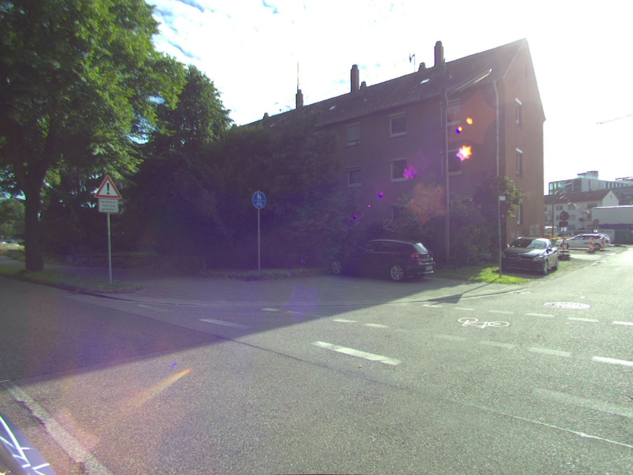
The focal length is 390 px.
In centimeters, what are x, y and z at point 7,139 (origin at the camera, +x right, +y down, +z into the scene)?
(-1583, -490, 2042)

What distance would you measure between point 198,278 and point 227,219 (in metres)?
3.02

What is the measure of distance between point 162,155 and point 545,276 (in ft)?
81.1

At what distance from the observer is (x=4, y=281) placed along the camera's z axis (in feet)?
55.6

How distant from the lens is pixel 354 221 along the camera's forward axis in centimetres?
1801

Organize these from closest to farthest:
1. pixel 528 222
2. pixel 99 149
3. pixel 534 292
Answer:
pixel 534 292 → pixel 99 149 → pixel 528 222

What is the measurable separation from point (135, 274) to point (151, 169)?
8.08 meters

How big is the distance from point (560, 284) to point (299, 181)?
11286 millimetres

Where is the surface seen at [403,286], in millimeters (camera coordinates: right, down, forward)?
(2777, 1512, 12535)

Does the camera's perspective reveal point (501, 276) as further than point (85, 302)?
Yes

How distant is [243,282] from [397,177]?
1892cm

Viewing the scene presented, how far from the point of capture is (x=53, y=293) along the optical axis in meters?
12.5

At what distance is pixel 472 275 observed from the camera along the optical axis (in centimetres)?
1510

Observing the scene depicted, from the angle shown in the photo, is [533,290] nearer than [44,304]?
No

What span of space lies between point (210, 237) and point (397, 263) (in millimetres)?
9122

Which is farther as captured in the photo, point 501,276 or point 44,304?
point 501,276

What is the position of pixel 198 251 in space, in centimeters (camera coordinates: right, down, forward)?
(-562, 64, 1893)

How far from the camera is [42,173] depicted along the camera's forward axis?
18947 millimetres

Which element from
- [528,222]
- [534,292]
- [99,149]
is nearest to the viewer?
[534,292]

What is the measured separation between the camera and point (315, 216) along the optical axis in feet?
55.4

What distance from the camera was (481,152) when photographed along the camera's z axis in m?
21.0

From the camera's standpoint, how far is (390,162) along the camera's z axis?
2465 centimetres

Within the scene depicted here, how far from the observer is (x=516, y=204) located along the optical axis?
60.9 feet
